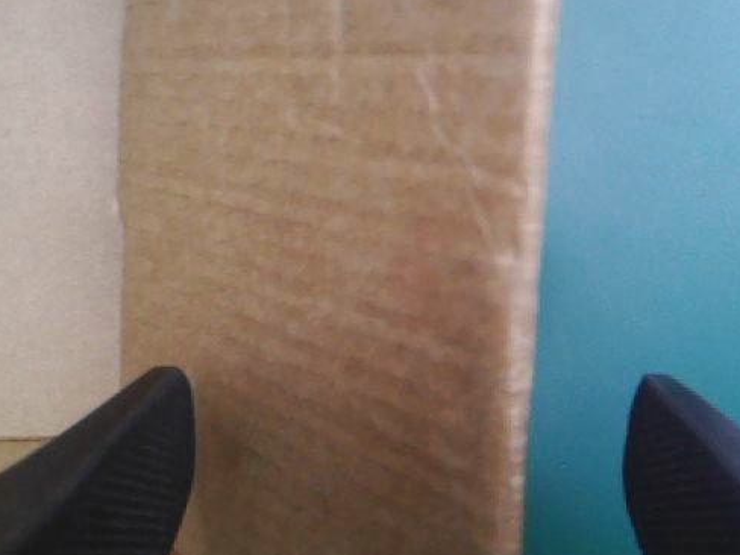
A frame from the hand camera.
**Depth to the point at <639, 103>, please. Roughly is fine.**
7 inches.

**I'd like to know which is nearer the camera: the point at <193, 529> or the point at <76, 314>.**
The point at <193, 529>.

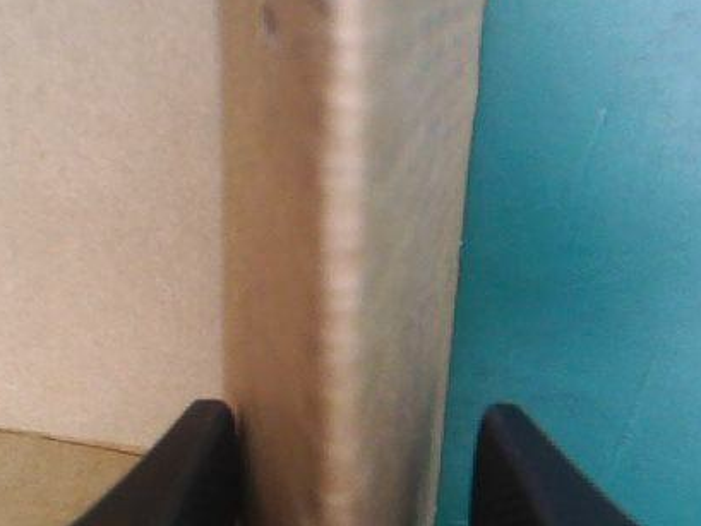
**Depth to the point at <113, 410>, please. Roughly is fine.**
8 inches.

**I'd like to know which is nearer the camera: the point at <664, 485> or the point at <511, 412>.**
The point at <511, 412>.

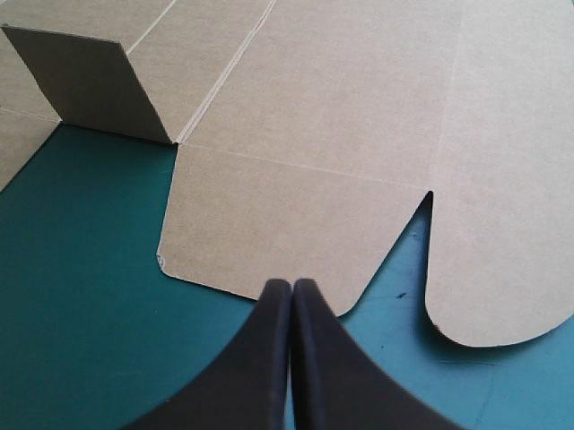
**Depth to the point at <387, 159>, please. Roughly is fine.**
12 inches.

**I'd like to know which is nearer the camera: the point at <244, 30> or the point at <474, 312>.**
The point at <474, 312>.

